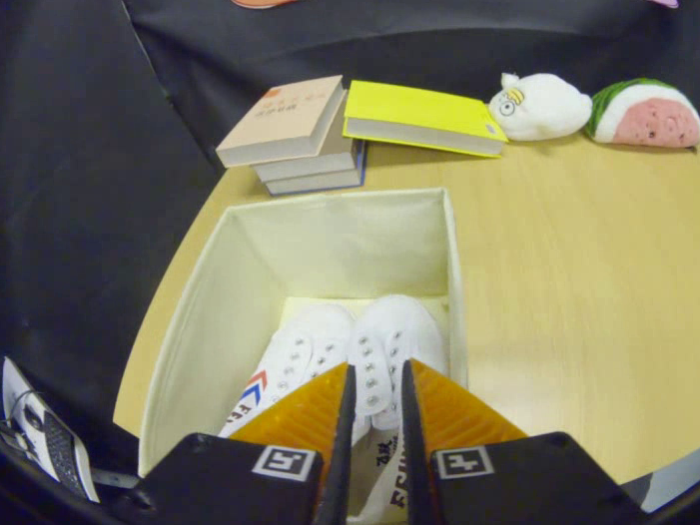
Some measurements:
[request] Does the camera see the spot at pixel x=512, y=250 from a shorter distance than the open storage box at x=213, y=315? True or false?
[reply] False.
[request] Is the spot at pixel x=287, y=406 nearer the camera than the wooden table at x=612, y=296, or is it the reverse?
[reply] The spot at pixel x=287, y=406.
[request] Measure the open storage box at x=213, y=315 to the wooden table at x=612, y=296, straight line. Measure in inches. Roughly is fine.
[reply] 16 in.
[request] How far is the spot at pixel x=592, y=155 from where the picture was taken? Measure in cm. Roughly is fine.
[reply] 43 cm.
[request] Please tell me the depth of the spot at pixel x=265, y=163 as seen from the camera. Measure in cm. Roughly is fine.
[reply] 46 cm.
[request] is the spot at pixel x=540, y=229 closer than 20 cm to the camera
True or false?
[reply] False.
